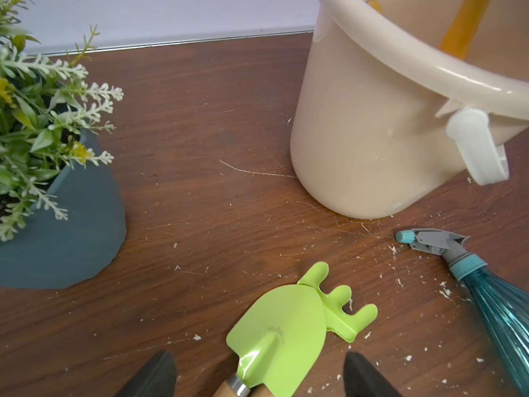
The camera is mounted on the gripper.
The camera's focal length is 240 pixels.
Is the lime trowel less than 54mm away from the gripper tips or not?
[a] Yes [b] No
Answer:
b
